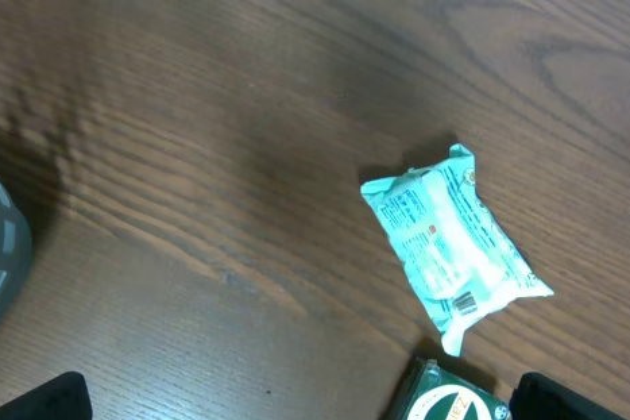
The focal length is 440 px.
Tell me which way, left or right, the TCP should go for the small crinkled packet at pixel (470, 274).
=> right
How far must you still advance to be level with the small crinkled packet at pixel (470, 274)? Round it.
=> 17 centimetres
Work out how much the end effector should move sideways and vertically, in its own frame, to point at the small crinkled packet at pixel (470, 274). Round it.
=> 11 centimetres to the right, 6 centimetres down
